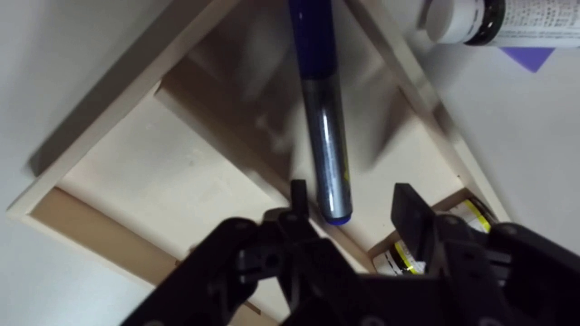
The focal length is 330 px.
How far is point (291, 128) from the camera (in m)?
0.175
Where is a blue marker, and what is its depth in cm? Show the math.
Position in the image: (329, 136)
Opposite edges: (305, 113), (342, 109)
Size in pixels = sqrt((342 - 305)**2 + (113 - 109)**2) = 37 px
Physical size ~ 1.8 cm
Distance from the camera = focal length * physical size / size in pixels = 330 * 1.8 / 37 = 16.1 cm
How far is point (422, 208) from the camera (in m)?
0.137
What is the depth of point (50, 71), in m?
0.144
